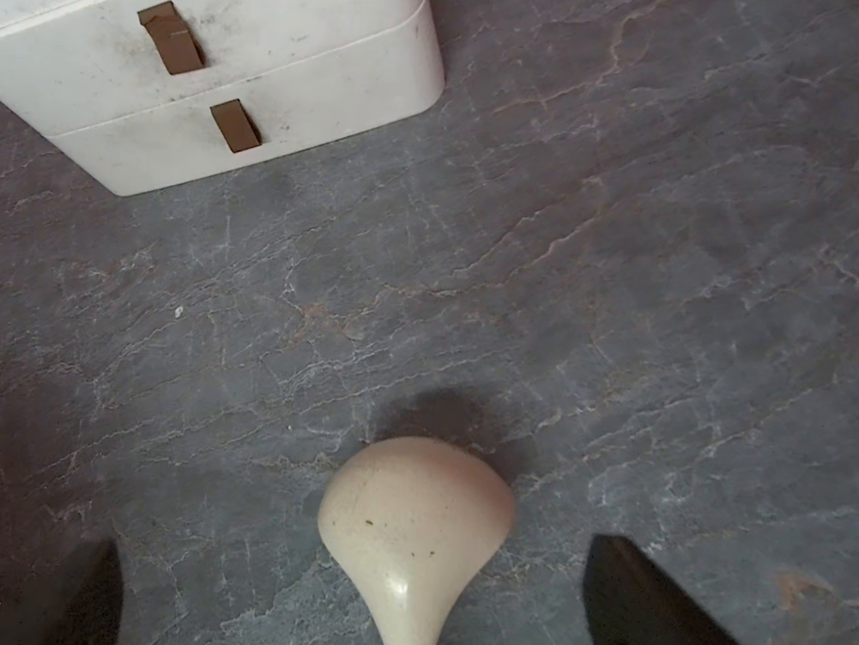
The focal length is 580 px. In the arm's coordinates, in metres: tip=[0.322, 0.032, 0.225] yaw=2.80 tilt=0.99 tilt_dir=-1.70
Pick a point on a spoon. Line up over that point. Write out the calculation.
Spoon: at (414, 507)
Spot straight below the gripper: (471, 579)
Gap right in the image ≈ -0.020 m
Gap up in the image ≈ 0.025 m
Image right, in the arm's axes = (cos(yaw), sin(yaw)) = (cos(2.80), sin(2.80)) = (-0.942, 0.335)
Image up, in the arm's axes = (-sin(yaw), cos(yaw)) = (-0.335, -0.942)
Move = gap right × image right + gap up × image up = -0.020 × (-0.942, 0.335) + 0.025 × (-0.335, -0.942) = (0.010, -0.030) m
Target = tip + move = (0.322, 0.032) + (0.010, -0.030) = (0.332, 0.002) m
Length of the move = √(0.010² + (-0.030)²) = 0.032 m
Lined up already (within 0.02 m)? 0.032 ≥ 0.02, so no
